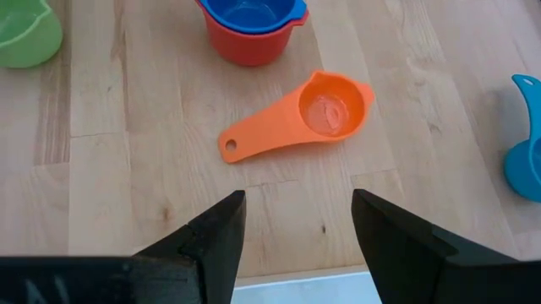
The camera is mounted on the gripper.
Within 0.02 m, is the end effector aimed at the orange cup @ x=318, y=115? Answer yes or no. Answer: no
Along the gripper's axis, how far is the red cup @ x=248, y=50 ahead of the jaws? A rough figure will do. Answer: 15 cm
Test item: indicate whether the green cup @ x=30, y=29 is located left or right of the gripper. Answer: left
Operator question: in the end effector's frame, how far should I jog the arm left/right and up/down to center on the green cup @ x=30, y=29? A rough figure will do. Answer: left: 20 cm and up: 7 cm
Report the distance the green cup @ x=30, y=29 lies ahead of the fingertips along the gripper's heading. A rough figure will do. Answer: 13 cm
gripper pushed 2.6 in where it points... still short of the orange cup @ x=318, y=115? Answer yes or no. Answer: yes
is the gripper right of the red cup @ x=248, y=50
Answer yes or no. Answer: yes
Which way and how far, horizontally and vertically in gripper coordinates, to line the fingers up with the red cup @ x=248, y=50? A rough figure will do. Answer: left: 3 cm and up: 6 cm
